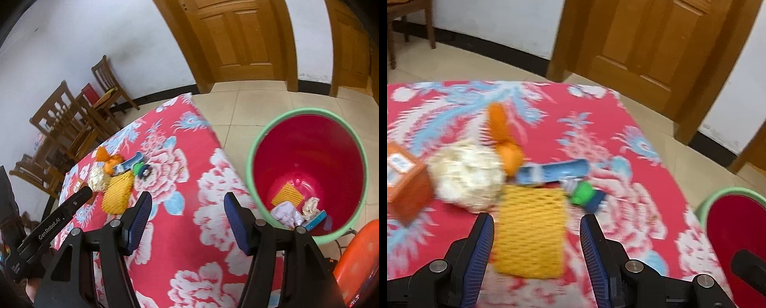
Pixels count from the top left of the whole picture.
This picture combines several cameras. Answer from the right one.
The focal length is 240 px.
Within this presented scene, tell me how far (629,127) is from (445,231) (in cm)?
28.4

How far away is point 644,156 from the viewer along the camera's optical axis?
322 millimetres

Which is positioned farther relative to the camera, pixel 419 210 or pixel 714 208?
pixel 714 208

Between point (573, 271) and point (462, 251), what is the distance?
0.420ft

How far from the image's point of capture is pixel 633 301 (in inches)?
2.65

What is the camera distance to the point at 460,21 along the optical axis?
1.407 m

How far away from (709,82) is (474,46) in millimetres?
1542

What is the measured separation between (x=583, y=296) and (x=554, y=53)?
55.09 inches

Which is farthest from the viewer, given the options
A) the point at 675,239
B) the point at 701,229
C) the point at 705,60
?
the point at 705,60

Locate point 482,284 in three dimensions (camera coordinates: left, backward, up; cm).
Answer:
(6.7, -15.5, -9.9)

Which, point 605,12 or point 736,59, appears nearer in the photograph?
point 736,59

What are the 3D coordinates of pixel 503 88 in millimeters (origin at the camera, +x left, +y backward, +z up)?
(106, -341, 98)

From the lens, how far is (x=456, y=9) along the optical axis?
1.348 metres

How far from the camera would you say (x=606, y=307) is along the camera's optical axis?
0.069 meters

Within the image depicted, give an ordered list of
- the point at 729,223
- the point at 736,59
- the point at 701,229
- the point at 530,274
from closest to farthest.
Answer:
the point at 530,274, the point at 701,229, the point at 729,223, the point at 736,59

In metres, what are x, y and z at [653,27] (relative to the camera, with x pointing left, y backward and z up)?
(-0.486, -1.279, 0.750)

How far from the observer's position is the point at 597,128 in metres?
0.334

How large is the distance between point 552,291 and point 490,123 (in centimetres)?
15.2

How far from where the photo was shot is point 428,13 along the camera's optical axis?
125.3 centimetres

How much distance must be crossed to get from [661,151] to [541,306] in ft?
4.133

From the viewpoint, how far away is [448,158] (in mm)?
177

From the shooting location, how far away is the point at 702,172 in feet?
4.258

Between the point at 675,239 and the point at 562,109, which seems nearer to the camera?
the point at 675,239
